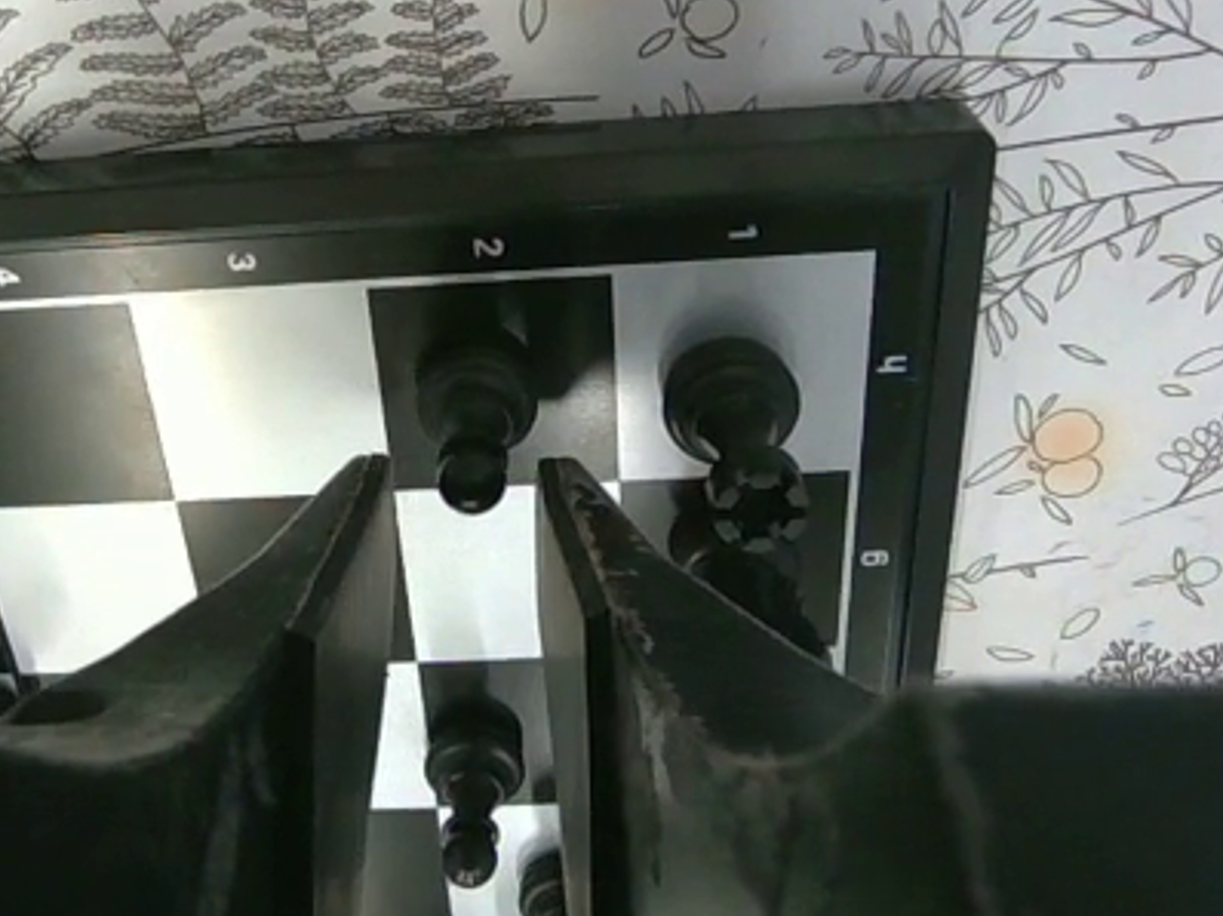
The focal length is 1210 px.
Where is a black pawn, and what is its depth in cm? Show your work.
Position in the image: (474, 766)
Endpoints: (474, 702), (474, 886)
Size in pixels = 886 - 702 = 184 px
Real size ~ 2.7 cm
Depth = focal length * real size / size in pixels = 1210 * 2.7 / 184 = 17.8 cm
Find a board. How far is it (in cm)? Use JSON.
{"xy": [93, 367], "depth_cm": 16.2}
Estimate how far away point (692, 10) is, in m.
0.153
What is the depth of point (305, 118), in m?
0.162
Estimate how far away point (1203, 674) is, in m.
0.201
